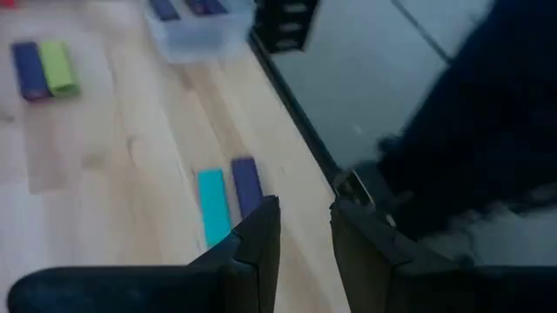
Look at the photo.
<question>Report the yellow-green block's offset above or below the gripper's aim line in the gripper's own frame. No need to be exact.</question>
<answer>57mm up.</answer>
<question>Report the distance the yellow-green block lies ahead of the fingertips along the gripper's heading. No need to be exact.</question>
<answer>~237mm.</answer>
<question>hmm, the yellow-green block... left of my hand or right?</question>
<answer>Left.</answer>
